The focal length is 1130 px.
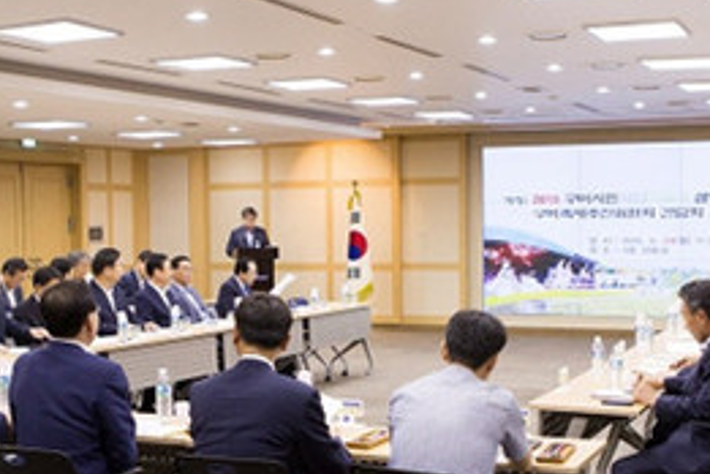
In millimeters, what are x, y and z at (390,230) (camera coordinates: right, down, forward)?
(530, -93, 17009)

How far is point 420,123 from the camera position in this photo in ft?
51.6

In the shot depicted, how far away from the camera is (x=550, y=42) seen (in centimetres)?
842

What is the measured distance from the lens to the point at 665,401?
5.33 metres

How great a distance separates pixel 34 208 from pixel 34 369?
12576mm

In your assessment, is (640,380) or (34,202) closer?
(640,380)

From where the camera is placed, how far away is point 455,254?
657 inches

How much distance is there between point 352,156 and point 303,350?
6.92 metres

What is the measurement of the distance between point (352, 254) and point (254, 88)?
5254mm

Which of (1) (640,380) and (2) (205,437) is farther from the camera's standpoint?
(1) (640,380)

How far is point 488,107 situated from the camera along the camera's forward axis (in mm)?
13308

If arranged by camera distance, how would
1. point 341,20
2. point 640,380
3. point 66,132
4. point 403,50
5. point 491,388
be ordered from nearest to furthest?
point 491,388 → point 640,380 → point 341,20 → point 403,50 → point 66,132

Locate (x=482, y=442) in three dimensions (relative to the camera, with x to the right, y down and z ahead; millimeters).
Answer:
(412, 661, 3617)

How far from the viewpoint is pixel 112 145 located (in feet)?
56.1

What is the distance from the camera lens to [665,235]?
613 inches

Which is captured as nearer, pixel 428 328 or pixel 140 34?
pixel 140 34

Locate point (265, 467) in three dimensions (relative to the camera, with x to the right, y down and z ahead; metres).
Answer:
(-0.29, 0.74, 3.59)

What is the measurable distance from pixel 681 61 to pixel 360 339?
4.28 m

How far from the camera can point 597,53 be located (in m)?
8.99

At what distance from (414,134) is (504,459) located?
13031mm

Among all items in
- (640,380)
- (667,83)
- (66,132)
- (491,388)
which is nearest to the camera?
(491,388)

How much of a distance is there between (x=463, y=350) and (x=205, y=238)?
574 inches

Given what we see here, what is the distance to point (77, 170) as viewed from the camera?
1698 cm
